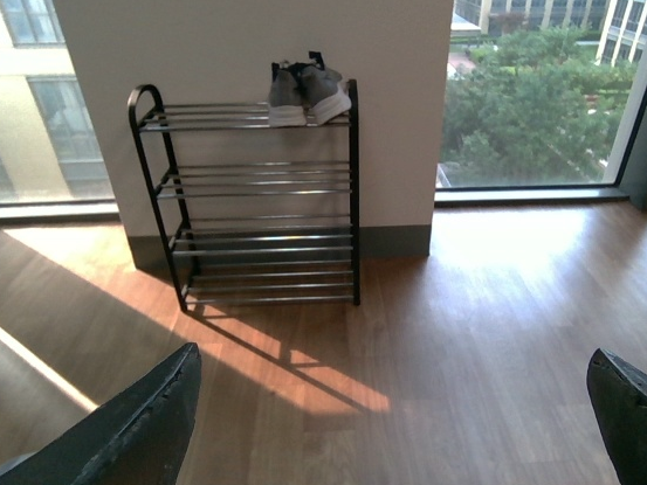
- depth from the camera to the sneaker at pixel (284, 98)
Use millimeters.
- 908 millimeters.
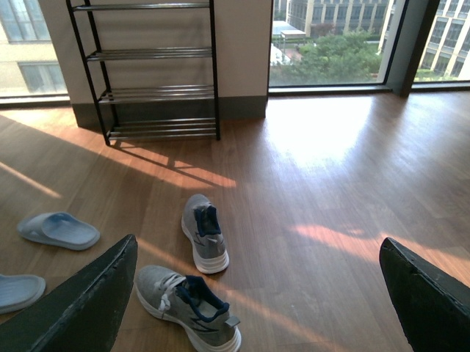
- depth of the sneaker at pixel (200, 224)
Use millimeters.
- 663 millimeters.
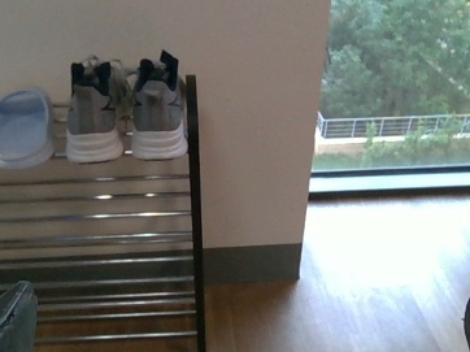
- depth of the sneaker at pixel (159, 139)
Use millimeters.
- 734 millimeters.
